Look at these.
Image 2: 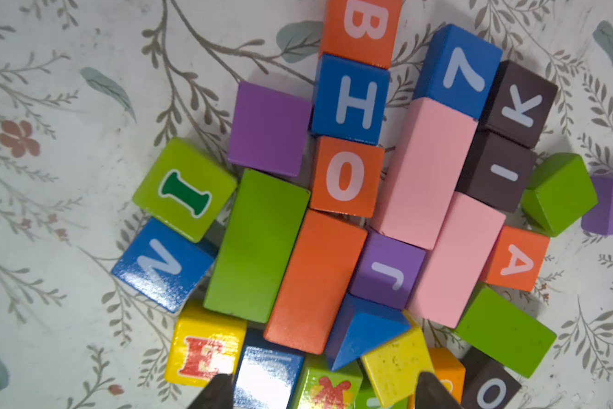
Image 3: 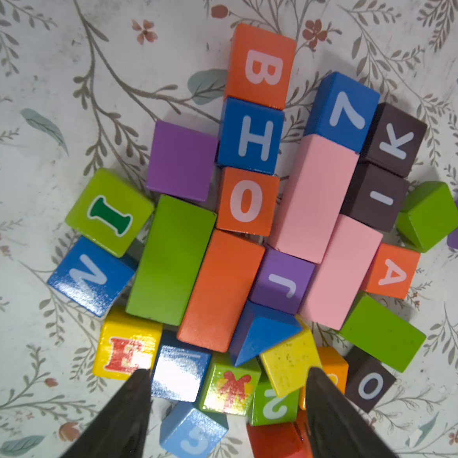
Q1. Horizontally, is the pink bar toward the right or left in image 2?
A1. Right.

